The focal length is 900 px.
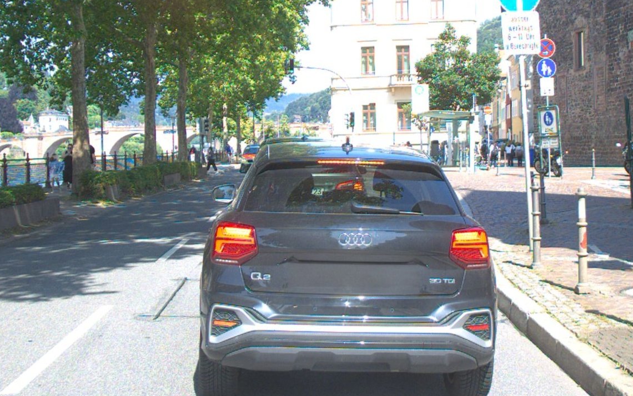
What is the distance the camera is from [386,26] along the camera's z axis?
68267mm

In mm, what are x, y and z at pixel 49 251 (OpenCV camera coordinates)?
(-4145, 778, 14039)

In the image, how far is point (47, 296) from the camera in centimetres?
940

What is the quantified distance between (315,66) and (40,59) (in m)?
19.5

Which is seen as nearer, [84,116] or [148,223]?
[148,223]

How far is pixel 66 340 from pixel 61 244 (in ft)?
27.1

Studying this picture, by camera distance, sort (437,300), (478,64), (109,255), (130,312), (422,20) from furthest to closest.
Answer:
(422,20)
(478,64)
(109,255)
(130,312)
(437,300)

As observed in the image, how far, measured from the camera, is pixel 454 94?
4382 cm

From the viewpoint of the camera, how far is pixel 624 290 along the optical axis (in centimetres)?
810

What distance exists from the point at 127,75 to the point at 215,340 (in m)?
45.7

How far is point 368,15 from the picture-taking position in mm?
68678

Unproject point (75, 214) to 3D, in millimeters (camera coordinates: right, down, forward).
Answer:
(-5786, 371, 21612)

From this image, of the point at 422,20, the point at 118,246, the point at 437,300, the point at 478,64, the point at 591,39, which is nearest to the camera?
the point at 437,300

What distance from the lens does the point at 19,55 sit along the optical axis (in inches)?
1468

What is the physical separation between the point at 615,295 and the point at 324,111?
202ft

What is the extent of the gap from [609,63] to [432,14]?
24867 millimetres

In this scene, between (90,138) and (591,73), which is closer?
(90,138)

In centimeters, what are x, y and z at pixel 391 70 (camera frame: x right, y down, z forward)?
(577, -931, 6841)

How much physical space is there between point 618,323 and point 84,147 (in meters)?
22.6

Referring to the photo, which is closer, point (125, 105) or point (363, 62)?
point (125, 105)

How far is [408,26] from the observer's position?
68044 mm

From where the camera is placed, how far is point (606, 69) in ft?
148

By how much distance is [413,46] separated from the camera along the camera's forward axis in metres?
68.1
